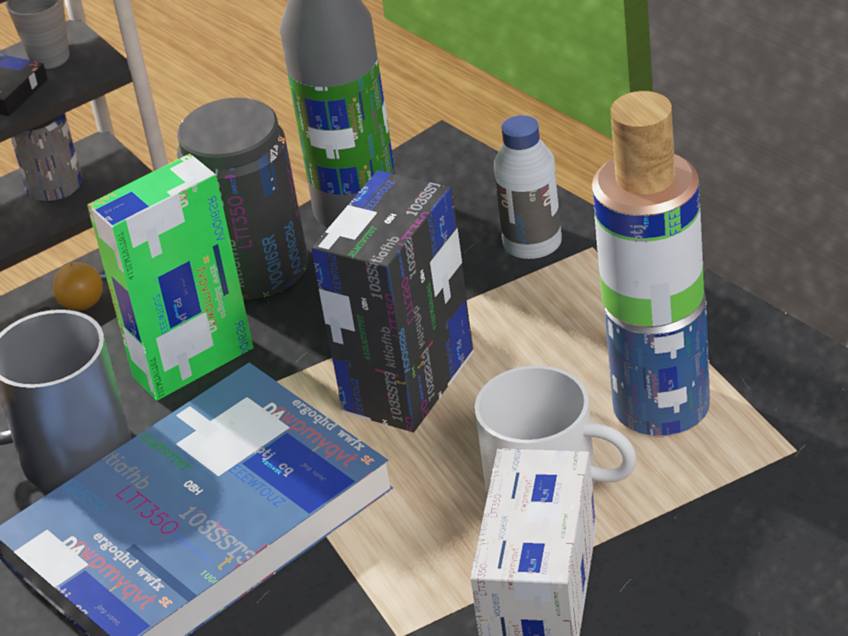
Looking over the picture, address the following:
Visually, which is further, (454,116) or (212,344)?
(454,116)

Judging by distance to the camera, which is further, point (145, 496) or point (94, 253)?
point (94, 253)

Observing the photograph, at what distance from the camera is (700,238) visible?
1.591 m

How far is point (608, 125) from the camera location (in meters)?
3.386

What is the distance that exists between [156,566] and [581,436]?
0.317 m

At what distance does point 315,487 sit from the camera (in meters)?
1.646

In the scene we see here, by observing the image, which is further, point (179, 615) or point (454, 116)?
point (454, 116)

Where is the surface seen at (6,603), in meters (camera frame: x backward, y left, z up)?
(-1.634, 0.303, -0.207)

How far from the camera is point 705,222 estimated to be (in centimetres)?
229.2

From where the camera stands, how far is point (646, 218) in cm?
154.7

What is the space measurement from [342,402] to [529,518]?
258 millimetres

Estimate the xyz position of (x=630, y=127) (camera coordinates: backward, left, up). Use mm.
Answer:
(-1521, -139, 129)

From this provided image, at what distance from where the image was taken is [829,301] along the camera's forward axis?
7.213 ft

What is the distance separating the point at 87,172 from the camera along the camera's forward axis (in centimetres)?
313.4

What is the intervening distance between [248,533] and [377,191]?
275mm

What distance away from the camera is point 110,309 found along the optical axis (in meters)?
3.199

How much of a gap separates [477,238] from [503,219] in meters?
0.046
